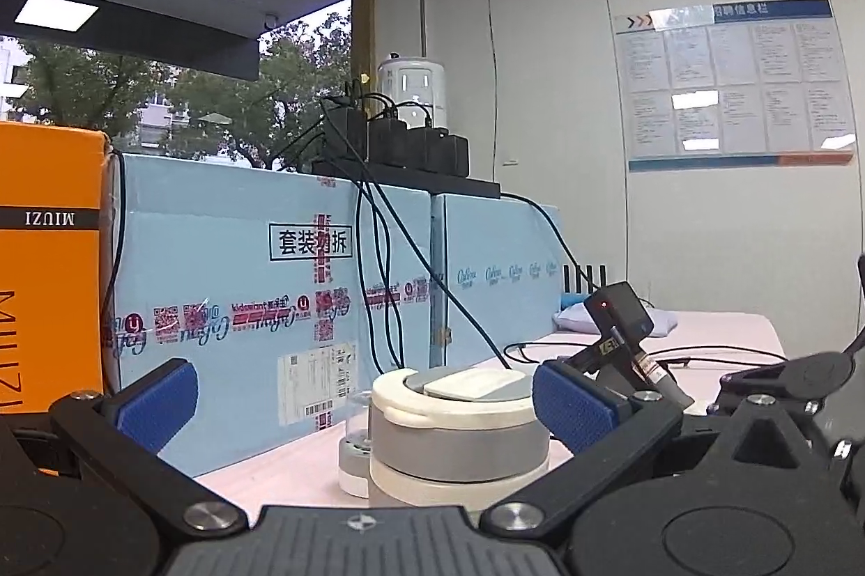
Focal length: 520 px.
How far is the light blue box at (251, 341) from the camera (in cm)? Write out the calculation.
True span ≈ 28.8 cm
Edge pixels: (241, 459), (266, 171)
Span in pixels = √((266 − 241)² + (459 − 171)²) = 289 px
Distance from the camera = focal length × true span ÷ span in pixels = 520 × 28.8 ÷ 289 = 51.8 cm
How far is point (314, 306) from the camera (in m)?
0.568
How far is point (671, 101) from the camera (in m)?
2.135
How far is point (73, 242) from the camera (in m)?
0.325
